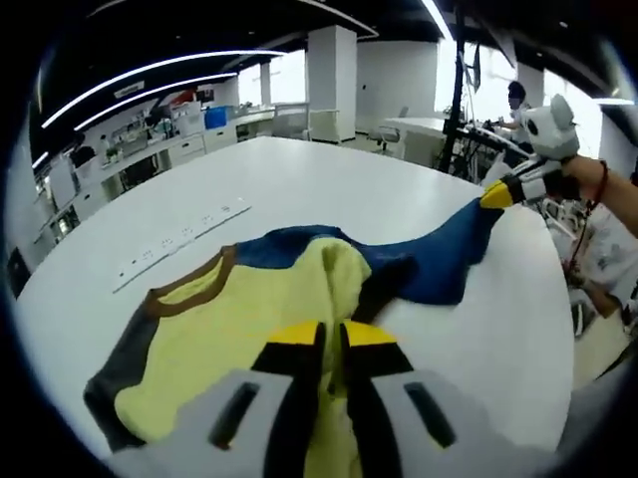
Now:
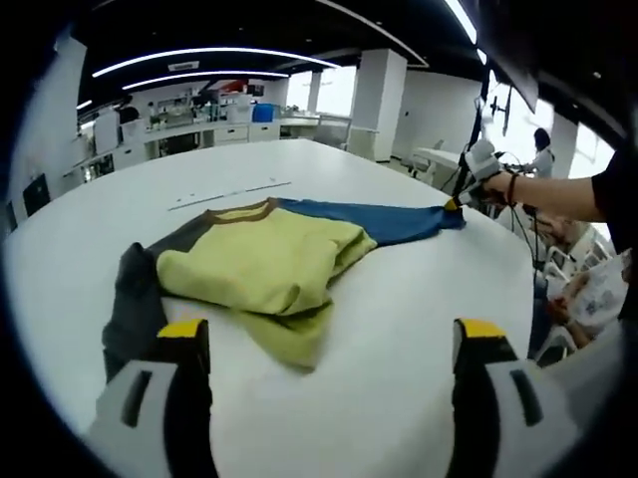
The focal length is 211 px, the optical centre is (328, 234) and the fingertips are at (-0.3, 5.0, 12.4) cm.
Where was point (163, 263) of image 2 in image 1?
[121, 417]
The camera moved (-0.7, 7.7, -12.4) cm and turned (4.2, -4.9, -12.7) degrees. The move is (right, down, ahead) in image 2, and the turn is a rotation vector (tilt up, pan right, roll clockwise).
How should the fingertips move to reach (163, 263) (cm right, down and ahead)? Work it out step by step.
Same point in image 1: (121, 417)
Lens distortion: too large to triangulate
Depth by eye ≈ 17.8 cm
Right of the camera ≈ -18.1 cm
Down from the camera ≈ 3.1 cm
Offset = (right, down, depth) - fingertips = (-18.1, 3.1, 17.8) - (-0.3, 5.0, 12.4) = (-17.8, -1.9, 5.4) cm
Is that point where the fingertips would close? no
